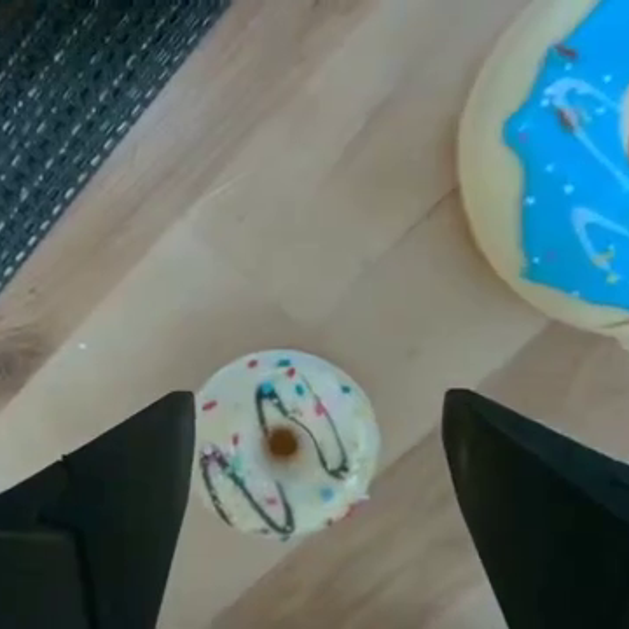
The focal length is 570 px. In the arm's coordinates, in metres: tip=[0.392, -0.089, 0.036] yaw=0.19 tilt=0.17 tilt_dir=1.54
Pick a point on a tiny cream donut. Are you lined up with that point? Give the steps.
Tiny cream donut: at (289, 434)
Spot straight below the gripper: (312, 385)
Gap right in the picture ~ -0.006 m
Gap up in the picture ~ -0.013 m
Picture right, in the arm's axes = (cos(yaw), sin(yaw)) = (cos(0.19), sin(0.19)) = (0.982, 0.189)
Picture up, in the arm's axes = (-sin(yaw), cos(yaw)) = (-0.189, 0.982)
Move = gap right * picture right + gap up * picture up = -0.006 * (0.982, 0.189) + (-0.013) * (-0.189, 0.982) = (-0.003, -0.014) m
Target = tip + move = (0.392, -0.089) + (-0.003, -0.014) = (0.389, -0.103) m
Length of the move = sqrt((-0.003)**2 + (-0.014)**2) = 0.014 m
Lined up (within 0.02 m)? 0.014 < 0.02, so yes
